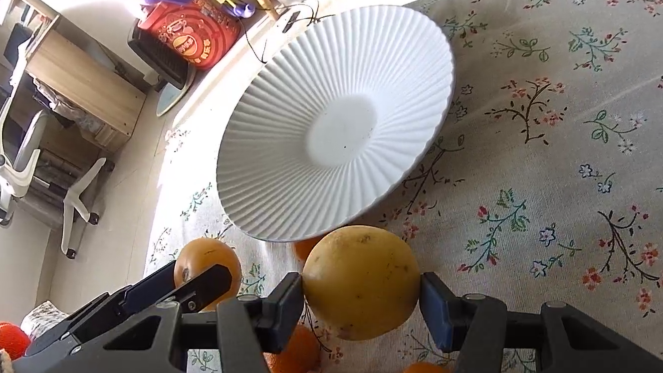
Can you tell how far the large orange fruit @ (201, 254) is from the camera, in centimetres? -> In this image, the depth of the large orange fruit @ (201, 254) is roughly 21.7 cm.
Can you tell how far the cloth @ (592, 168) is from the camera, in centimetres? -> In this image, the depth of the cloth @ (592, 168) is roughly 18.0 cm.
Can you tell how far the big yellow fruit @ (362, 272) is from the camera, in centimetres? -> In this image, the depth of the big yellow fruit @ (362, 272) is roughly 13.3 cm.
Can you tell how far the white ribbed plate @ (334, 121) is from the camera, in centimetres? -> In this image, the depth of the white ribbed plate @ (334, 121) is roughly 29.9 cm.
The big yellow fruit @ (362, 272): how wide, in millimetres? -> The big yellow fruit @ (362, 272) has a width of 45 mm.
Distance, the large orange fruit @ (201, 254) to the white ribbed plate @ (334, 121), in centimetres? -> The Euclidean distance from the large orange fruit @ (201, 254) to the white ribbed plate @ (334, 121) measures 15.0 cm.
